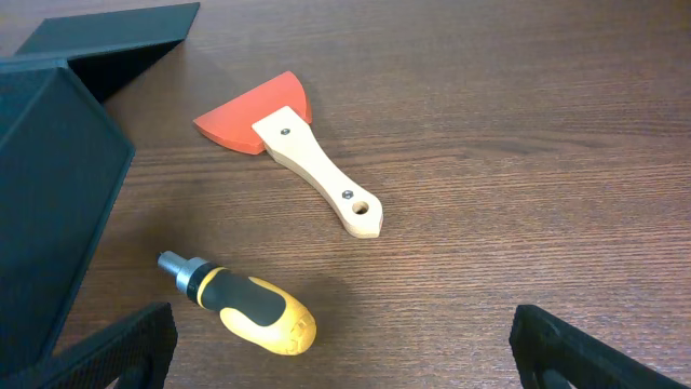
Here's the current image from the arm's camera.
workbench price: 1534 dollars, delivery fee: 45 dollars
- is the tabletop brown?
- yes, the tabletop is brown.
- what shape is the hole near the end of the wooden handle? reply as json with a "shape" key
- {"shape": "round"}
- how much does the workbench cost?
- 1534 dollars
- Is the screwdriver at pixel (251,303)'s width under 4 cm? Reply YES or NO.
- YES.
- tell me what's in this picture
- a scraper-like tool with a red blade and pale wooden handle and a yellow and black screwdriver-style handle lie on a dark wooden table, with a dark teal box at the left and two black gripper fingers at the bottom.
